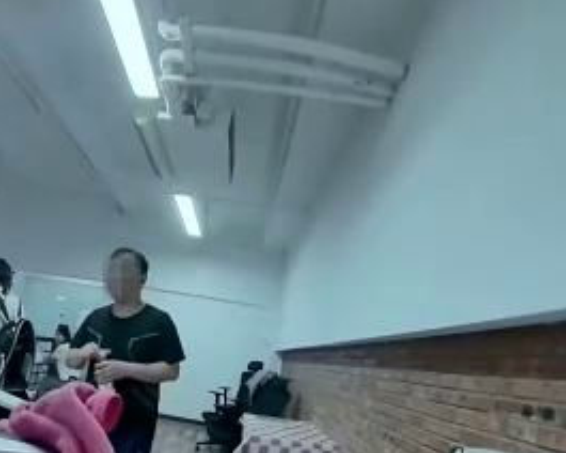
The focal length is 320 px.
point (300,287) depth beyond point (458,308) ... 8.8 ft
real distance point (65,443) to point (223,285) ... 16.0 ft
direct distance point (13,82)–point (229,193) ... 8.4 ft
point-to-point distance point (458,308)–point (300,287) ... 9.0 ft
point (13,82) depth (from camera) ... 7.8 ft
